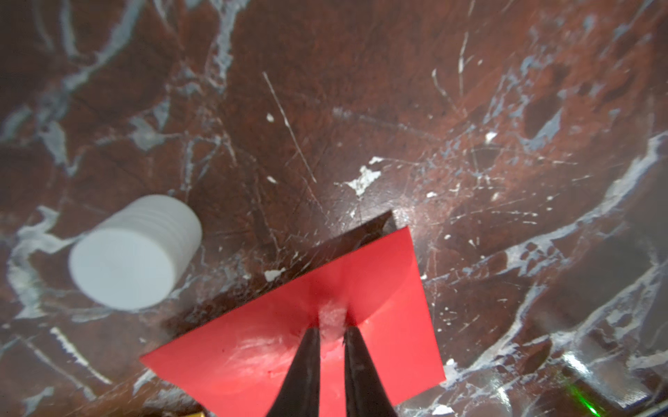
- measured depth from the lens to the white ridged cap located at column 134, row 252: 5.8 cm
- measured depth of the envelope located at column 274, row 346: 10.0 cm
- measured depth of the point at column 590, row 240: 12.3 cm
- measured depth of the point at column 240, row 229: 8.5 cm
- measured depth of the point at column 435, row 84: 8.0 cm
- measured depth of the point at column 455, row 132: 8.7 cm
